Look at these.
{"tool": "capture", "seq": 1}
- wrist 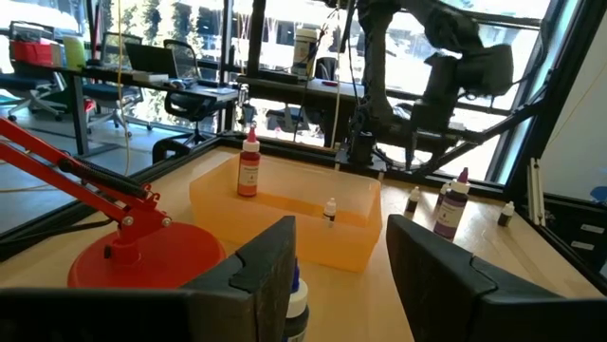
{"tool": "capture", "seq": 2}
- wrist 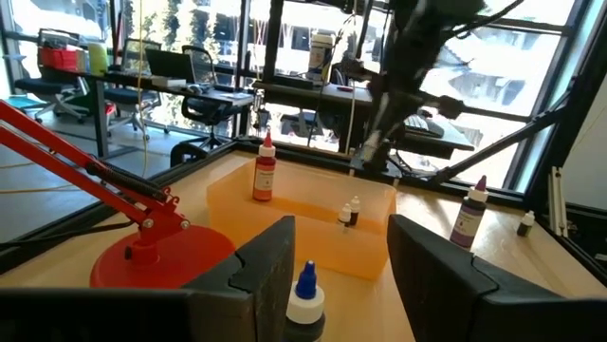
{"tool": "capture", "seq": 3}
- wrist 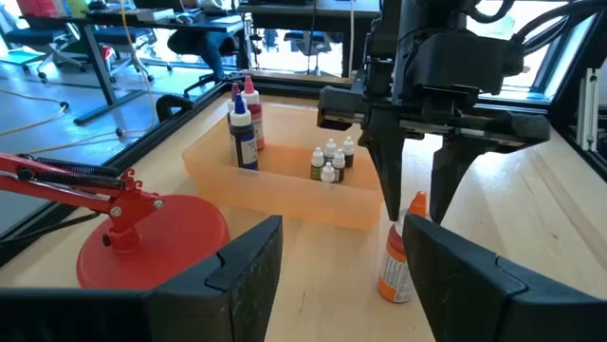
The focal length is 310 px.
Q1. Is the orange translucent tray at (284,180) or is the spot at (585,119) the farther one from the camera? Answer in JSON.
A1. {"answer": "spot at (585,119)"}

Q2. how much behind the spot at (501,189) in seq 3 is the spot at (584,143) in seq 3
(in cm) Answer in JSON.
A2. {"answer_cm": 9.4}

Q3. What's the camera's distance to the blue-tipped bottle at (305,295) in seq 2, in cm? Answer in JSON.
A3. {"answer_cm": 20.5}

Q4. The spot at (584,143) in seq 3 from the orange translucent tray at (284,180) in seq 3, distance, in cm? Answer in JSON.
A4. {"answer_cm": 56.4}

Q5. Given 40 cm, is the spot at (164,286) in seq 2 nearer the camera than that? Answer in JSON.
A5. {"answer": true}

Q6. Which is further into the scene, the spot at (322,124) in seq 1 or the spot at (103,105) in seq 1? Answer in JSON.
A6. {"answer": "spot at (103,105) in seq 1"}

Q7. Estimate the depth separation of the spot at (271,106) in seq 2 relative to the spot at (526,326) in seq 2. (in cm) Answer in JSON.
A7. {"answer_cm": 120.1}

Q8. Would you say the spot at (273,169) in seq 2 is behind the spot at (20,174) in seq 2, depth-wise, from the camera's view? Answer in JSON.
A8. {"answer": false}

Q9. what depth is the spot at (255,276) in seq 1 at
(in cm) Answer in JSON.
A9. {"answer_cm": 6.3}

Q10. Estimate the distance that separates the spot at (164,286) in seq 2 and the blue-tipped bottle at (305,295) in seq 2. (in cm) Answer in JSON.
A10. {"answer_cm": 15.5}

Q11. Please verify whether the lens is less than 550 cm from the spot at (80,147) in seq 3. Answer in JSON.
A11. {"answer": true}

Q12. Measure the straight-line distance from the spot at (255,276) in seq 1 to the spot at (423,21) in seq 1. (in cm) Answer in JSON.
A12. {"answer_cm": 64.7}

